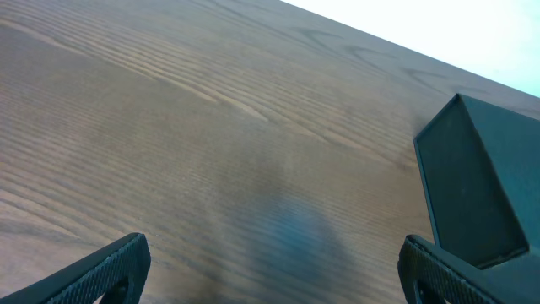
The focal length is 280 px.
How far is the point at <15, 167> from where the picture was taken? Use a full sentence.
In camera coordinates, the point at <15, 167> has a depth of 21.6 cm.
How far is the point at <302, 140> from where the picture was taken? Use a full sentence.
In camera coordinates, the point at <302, 140> has a depth of 31.4 cm.
How far is the point at <126, 57> from where the picture was taken? Use a full sentence.
In camera coordinates, the point at <126, 57> has a depth of 32.9 cm.
How far is the point at <207, 271> from where the picture was taken? Use a full sentence.
In camera coordinates, the point at <207, 271> has a depth of 20.4 cm.
How far is the point at <372, 185> from where the picture was taken? Use a full sentence.
In camera coordinates, the point at <372, 185> has a depth of 29.8 cm.
How far is the point at <269, 126> from where the picture was taken? Use a full sentence.
In camera coordinates, the point at <269, 126> has a depth of 31.5 cm.
Kindly provide the distance between the point at <269, 126> and the point at <126, 57>. Use a full sentence.
The point at <269, 126> and the point at <126, 57> are 19.3 cm apart.
How far away from the viewer does the point at <27, 216> sit? Use a full sentence.
The point at <27, 216> appears at a camera distance of 19.7 cm.
